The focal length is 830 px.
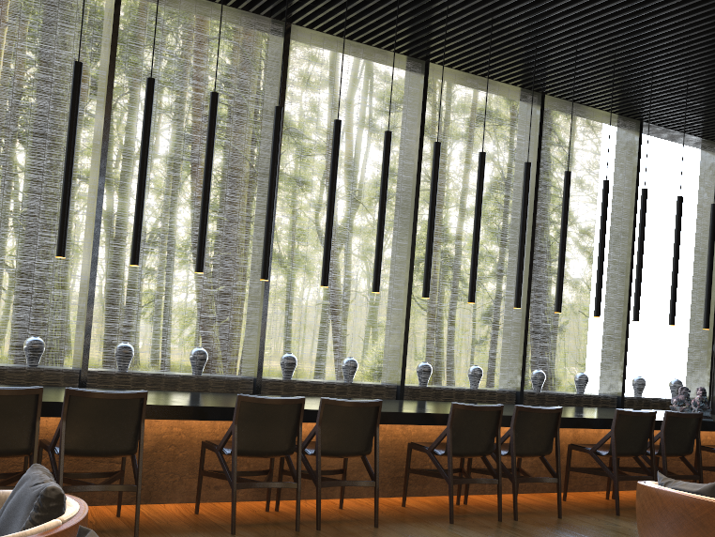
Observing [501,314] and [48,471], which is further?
[501,314]

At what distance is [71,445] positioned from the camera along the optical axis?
14.8 ft

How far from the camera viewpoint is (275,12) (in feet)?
23.7

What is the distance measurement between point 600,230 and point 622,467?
6.97ft

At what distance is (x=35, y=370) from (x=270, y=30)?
364cm

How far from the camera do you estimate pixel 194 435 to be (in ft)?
18.4

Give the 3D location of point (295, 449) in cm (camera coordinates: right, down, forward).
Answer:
(-41, 120, 545)

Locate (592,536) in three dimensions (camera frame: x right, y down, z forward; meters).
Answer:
(1.60, 1.83, 5.64)

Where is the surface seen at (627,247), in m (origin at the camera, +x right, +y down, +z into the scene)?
(3.08, -0.24, 9.61)

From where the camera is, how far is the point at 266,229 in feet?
19.6

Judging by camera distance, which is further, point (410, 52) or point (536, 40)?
point (410, 52)

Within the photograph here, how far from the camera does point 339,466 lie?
6186 millimetres

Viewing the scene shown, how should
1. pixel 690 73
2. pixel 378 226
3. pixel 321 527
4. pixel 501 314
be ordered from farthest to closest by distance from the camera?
pixel 501 314 → pixel 690 73 → pixel 378 226 → pixel 321 527

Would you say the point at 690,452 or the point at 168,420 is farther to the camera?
the point at 690,452

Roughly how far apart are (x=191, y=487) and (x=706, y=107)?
6739 mm

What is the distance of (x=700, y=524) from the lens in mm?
3939

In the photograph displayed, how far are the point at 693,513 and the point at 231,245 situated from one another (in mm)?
4389

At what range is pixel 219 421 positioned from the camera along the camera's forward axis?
5714 millimetres

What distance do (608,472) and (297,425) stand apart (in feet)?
9.20

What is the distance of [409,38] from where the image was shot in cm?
765

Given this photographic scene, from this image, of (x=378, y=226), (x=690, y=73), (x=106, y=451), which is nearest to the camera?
(x=106, y=451)

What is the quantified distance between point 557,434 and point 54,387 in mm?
3709

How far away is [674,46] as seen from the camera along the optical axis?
24.3ft
